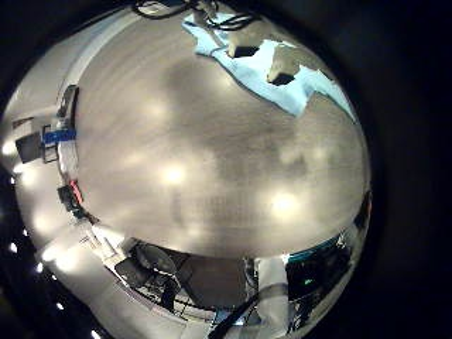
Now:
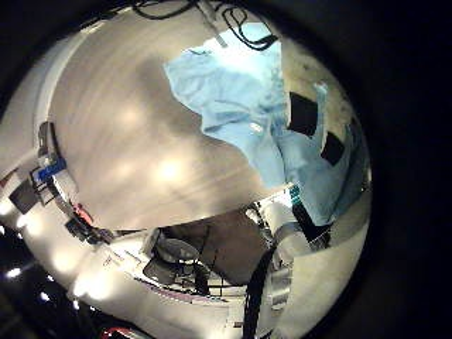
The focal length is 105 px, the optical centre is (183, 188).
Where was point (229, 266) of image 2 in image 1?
[201, 289]
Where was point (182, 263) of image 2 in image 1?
[156, 272]
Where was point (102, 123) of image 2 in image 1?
[124, 108]
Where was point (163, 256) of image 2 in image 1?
[139, 257]
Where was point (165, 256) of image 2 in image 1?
[142, 258]
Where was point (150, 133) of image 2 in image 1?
[172, 140]
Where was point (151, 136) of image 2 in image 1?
[172, 144]
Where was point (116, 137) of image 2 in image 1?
[133, 129]
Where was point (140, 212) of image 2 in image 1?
[131, 216]
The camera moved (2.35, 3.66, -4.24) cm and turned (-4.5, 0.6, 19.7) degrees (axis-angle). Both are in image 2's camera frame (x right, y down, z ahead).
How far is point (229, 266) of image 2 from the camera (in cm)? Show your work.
Match in image 1: (201, 289)
Lens distortion: too large to triangulate
Depth: about 198.7 cm
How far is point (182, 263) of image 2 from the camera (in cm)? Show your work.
Match in image 1: (156, 272)
Lens distortion: too large to triangulate
Depth: about 125.2 cm
